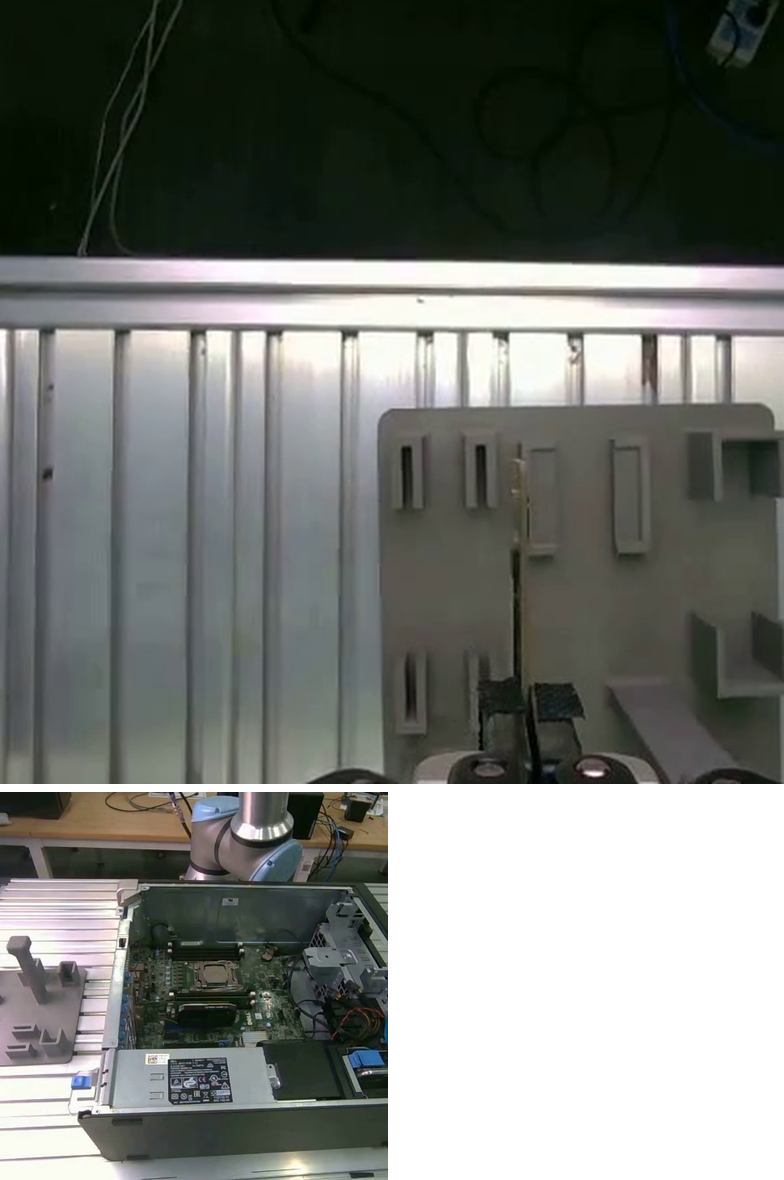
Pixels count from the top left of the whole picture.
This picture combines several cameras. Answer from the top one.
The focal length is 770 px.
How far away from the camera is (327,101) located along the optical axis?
1.281 m

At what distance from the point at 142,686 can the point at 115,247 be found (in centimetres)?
101.0

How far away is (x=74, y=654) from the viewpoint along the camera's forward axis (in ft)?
1.364

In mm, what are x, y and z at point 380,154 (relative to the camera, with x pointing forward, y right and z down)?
(1270, -16, -383)

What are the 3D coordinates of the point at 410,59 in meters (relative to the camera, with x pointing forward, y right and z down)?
(1.275, 0.031, -0.541)

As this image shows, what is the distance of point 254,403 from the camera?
0.416 m

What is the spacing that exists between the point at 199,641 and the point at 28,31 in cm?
126.8

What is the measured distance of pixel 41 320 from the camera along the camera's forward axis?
42.6 cm

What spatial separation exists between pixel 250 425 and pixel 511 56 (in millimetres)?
1052

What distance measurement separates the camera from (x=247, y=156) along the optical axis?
1287 mm

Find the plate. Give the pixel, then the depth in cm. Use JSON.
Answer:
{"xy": [577, 623], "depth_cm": 38.7}

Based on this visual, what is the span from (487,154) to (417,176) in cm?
11.9

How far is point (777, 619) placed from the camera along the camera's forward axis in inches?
14.88

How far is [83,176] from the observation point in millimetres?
1308

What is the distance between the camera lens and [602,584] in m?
0.386

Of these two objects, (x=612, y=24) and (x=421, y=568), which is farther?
(x=612, y=24)

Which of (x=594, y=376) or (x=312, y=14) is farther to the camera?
(x=312, y=14)

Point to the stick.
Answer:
(522, 547)
